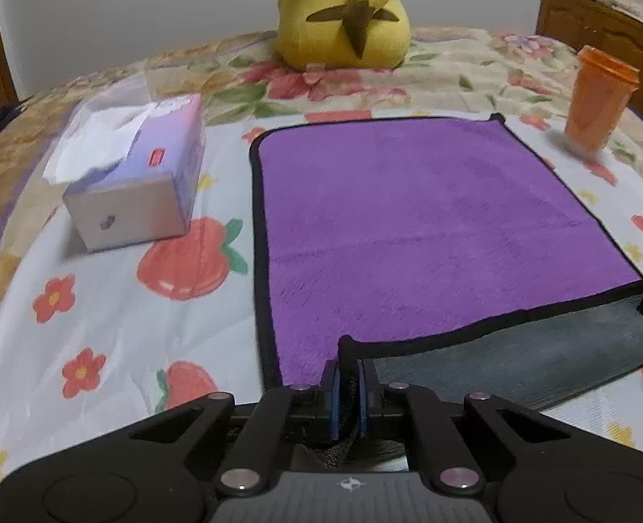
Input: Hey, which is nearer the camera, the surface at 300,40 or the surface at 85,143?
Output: The surface at 85,143
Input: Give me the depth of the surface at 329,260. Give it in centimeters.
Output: 23.4 centimetres
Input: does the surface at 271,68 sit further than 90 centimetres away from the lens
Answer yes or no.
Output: No
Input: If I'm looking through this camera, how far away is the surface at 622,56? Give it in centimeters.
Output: 95.3 centimetres
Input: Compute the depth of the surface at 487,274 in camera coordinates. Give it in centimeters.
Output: 22.4 centimetres
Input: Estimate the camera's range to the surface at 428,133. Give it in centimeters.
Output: 35.9 centimetres
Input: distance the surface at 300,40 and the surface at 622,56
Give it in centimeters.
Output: 139.9 centimetres
